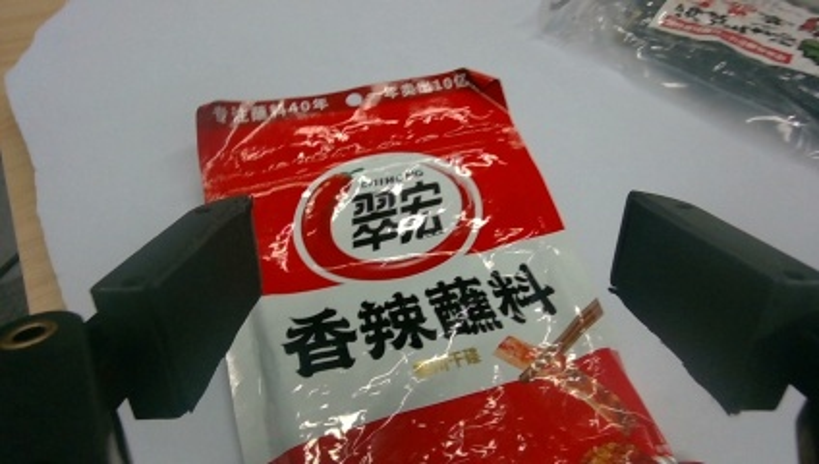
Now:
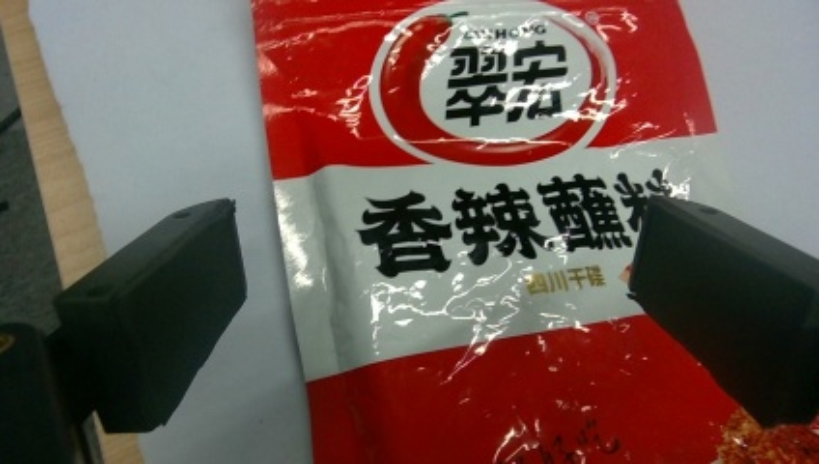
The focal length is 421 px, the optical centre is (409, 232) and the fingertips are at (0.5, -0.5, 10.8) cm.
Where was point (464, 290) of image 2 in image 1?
[365, 380]
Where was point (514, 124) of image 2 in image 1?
[407, 245]
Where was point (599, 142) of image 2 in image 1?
[475, 248]
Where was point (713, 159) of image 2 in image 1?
[566, 251]
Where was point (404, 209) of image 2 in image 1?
[320, 323]
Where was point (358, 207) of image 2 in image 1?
[284, 326]
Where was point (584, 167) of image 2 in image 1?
[463, 270]
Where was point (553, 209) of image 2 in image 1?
[437, 307]
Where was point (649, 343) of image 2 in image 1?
[521, 405]
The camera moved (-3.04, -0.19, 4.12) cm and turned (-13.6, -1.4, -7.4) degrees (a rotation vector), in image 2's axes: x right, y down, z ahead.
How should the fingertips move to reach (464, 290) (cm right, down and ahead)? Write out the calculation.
Match in image 1: (365, 380)
Lens distortion: small
Without the rotation = (365, 380) rotated by (13.6, 1.4, 7.4) degrees = (366, 269)
Shift in x = 366 - 464 = -98 px
Pixels from centre = 366 - 409 = -43 px
Depth = (focal length * move right - pixels from centre * move ahead) / shift = (421 * (-3.04) - (-43) * 4.12) / (-98) = (-1279.84 - (-177.16)) / (-98) = -1102.68 / (-98) = 11.3 cm
Right of the camera = (x - centre x) * depth / focal length = (464 - 409) * 11.3 / 421 = 1.5 cm
Down from the camera = (y - centre y) * depth / focal length = (290 - 232) * 11.3 / 421 = 1.6 cm
From the fingertips = (right, down, depth) - fingertips = (1.5, 1.6, 11.3) - (0.5, -0.5, 10.8) = (1.0, 2.1, 0.5) cm
If I closed now, would that point be between the fingertips? no
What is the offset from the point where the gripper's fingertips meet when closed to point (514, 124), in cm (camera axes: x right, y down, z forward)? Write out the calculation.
Match in image 1: (407, 245)
Lens distortion: small
Without the rotation = (407, 245) rotated by (13.6, 1.4, 7.4) degrees = (422, 144)
Shift in x = 422 - 514 = -92 px
Pixels from centre = 422 - 409 = 13 px
Depth = (focal length * move right - pixels from centre * move ahead) / shift = (421 * (-3.04) - 13 * 4.12) / (-92) = (-1279.84 - 53.56) / (-92) = -1333.4 / (-92) = 14.5 cm
Right of the camera = (x - centre x) * depth / focal length = (514 - 409) * 14.5 / 421 = 3.6 cm
Down from the camera = (y - centre y) * depth / focal length = (124 - 232) * 14.5 / 421 = -3.7 cm
From the fingertips = (right, down, depth) - fingertips = (3.6, -3.7, 14.5) - (0.5, -0.5, 10.8) = (3.1, -3.2, 3.7) cm
If I closed now, would that point be between the fingertips? no
